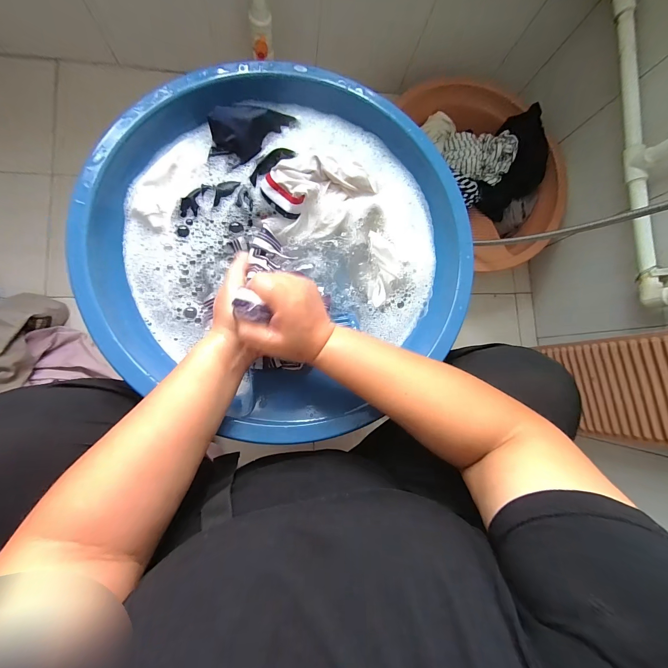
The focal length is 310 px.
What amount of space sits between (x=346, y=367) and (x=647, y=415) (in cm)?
60.0

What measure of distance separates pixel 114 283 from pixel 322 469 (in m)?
0.337

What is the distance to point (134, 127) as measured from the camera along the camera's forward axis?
38.8cm

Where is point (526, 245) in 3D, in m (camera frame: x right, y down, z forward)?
(0.466, -0.215, 0.759)

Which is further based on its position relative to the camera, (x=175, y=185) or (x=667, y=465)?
(x=667, y=465)

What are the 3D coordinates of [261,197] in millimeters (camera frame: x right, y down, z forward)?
(-100, -189, 435)

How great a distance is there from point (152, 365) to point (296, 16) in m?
0.845

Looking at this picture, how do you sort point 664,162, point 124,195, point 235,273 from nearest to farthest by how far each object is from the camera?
1. point 235,273
2. point 124,195
3. point 664,162

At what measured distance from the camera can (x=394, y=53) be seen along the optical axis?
80.2 centimetres

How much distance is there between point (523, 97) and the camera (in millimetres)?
947

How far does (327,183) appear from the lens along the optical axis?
452 mm

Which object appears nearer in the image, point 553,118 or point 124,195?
point 124,195

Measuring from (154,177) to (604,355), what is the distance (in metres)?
0.823

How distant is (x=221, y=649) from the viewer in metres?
0.158

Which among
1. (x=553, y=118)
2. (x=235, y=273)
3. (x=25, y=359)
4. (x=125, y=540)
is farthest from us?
(x=553, y=118)

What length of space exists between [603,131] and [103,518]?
106.8 cm

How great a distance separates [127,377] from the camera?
1.129 ft

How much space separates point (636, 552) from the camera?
173 mm

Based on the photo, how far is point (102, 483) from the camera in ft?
0.792

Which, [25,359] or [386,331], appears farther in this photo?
[25,359]

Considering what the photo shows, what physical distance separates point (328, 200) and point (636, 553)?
45.5 cm

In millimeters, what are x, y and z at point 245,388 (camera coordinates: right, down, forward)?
(-114, 70, 406)

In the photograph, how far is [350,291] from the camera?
0.451 m
